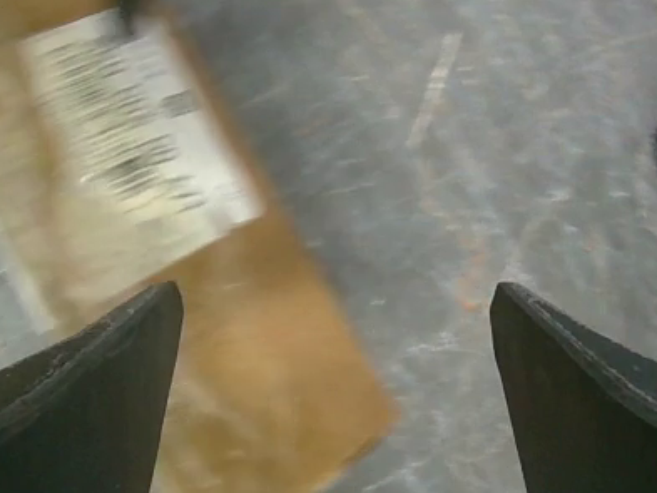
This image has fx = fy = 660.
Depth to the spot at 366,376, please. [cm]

Around 21.1 cm

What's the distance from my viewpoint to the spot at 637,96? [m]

Around 0.368 m

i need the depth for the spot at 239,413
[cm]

Around 19.5 cm

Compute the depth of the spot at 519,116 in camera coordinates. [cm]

Around 33.5 cm

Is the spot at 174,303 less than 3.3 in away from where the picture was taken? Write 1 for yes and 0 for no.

0

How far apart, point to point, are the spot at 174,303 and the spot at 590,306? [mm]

Around 257 mm

